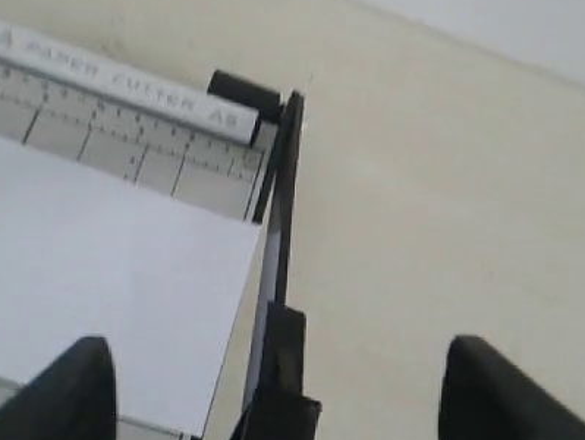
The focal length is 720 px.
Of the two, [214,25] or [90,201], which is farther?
[214,25]

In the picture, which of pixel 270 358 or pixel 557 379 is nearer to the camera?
pixel 270 358

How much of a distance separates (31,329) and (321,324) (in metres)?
0.15

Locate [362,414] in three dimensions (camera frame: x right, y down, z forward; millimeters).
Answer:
(37, 103, 390)

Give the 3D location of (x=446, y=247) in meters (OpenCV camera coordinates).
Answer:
(0.093, 0.016, 0.438)

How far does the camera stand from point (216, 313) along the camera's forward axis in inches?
13.83

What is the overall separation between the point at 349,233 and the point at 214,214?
9.3cm

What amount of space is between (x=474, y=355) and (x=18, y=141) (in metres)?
0.31

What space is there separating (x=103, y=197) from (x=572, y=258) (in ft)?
0.94

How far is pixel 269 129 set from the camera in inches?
15.58

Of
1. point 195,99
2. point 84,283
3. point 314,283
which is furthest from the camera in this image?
point 314,283

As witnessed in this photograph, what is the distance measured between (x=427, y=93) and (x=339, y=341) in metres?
0.18

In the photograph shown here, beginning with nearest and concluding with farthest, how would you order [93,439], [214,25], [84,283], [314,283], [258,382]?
[93,439]
[258,382]
[84,283]
[314,283]
[214,25]

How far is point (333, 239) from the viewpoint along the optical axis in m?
0.42

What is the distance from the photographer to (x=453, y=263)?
43.6 cm

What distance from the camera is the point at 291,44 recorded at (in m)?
0.46

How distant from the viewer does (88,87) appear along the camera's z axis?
1.225ft

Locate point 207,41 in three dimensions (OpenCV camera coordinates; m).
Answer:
(-0.053, -0.112, 0.450)

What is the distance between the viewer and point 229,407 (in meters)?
0.38

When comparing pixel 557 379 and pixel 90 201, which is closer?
pixel 90 201

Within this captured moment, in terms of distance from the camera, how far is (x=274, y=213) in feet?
1.16

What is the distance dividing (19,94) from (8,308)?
11.2 centimetres

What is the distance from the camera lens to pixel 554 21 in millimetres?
461
